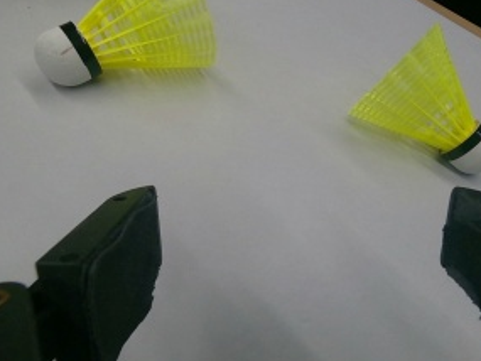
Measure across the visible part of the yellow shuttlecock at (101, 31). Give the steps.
Real span ≈ 8.1 cm
Opposite edges: (38, 41), (210, 16)
Span in pixels = √((210 − 38)² + (41 − 16)²) = 174 px
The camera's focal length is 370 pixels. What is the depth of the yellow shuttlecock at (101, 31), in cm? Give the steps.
Distance from the camera = focal length × real span ÷ span in pixels = 370 × 8.1 ÷ 174 = 17.2 cm
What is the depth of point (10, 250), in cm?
12.6
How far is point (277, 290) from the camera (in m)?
0.139
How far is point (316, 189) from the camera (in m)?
0.177
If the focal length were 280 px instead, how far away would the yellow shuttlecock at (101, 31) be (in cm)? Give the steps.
Distance from the camera = focal length × real span ÷ span in pixels = 280 × 8.1 ÷ 174 = 13.0 cm
